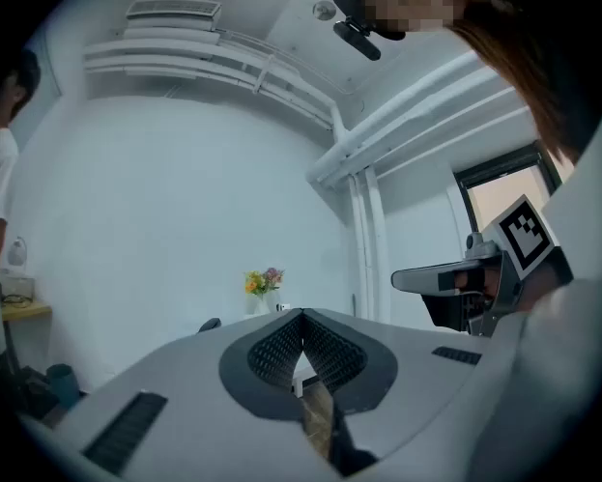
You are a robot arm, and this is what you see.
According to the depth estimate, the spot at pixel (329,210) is 1.507 m from the camera.
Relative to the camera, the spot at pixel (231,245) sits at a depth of 0.924 m.
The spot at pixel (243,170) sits 1.060 m from the camera.
